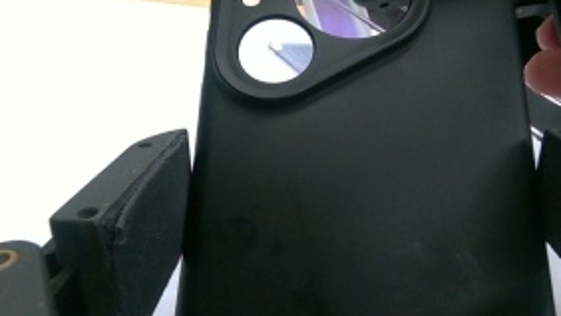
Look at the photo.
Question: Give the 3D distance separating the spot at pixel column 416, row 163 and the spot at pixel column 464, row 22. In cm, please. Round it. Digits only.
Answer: 4

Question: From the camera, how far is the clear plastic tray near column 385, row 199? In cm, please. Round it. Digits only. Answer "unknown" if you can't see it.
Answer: unknown

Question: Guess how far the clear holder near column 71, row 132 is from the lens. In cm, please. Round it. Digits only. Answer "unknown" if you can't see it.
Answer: unknown

